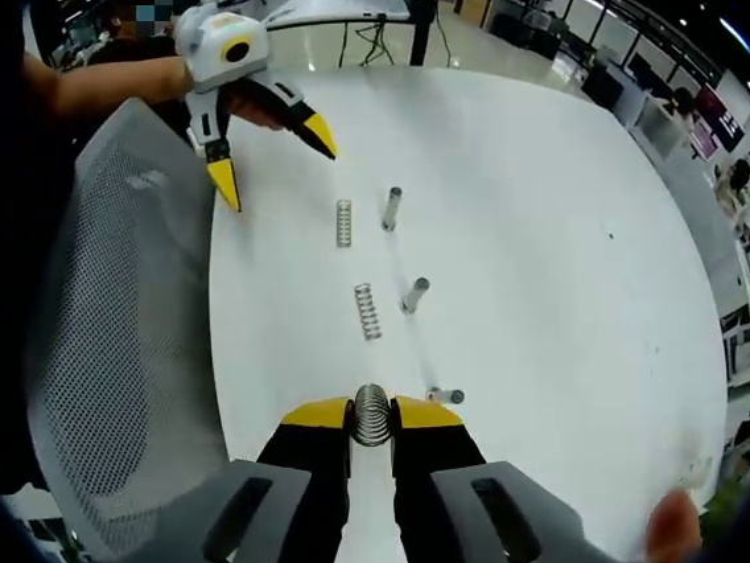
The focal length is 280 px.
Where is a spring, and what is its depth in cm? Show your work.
Position in the image: (370, 323)
Edges: (361, 284), (373, 338)
Size in the image = √((373 - 361)² + (338 - 284)²) = 55 px
Actual size ≈ 5.4 cm
Depth = focal length · actual size / size in the image = 280 · 5.4 / 55 = 27.5 cm
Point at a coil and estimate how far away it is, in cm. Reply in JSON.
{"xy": [343, 206], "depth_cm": 30.9}
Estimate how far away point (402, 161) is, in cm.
34.9
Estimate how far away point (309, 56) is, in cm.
163.9
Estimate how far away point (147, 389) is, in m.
0.176
